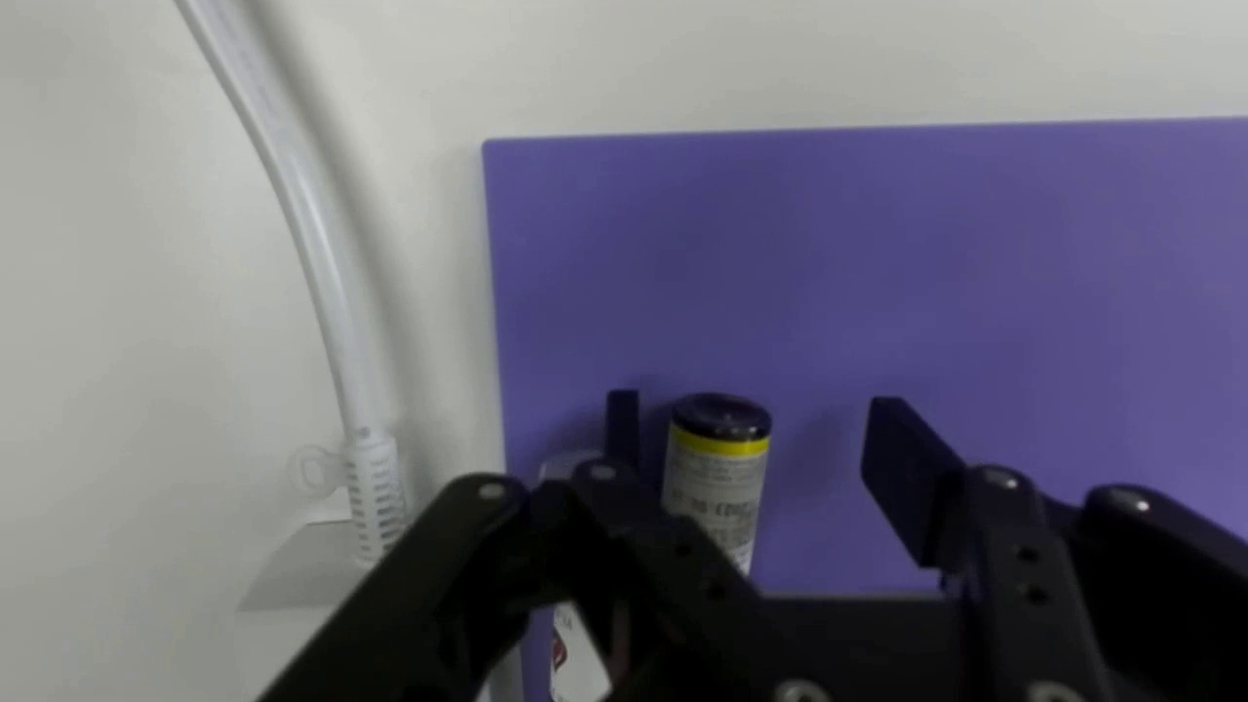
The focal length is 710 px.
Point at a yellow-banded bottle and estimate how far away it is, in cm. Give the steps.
Location: (717, 487)
Opposite edges: (663, 472), (762, 488)
Span in pixels = √((762 − 663)² + (488 − 472)²) = 100 px
Real span ≈ 2.4 cm
Depth = focal length × real span ÷ span in pixels = 710 × 2.4 ÷ 100 = 17.0 cm
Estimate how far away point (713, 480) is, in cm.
16.4
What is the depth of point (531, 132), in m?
0.16
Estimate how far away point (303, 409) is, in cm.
18.1
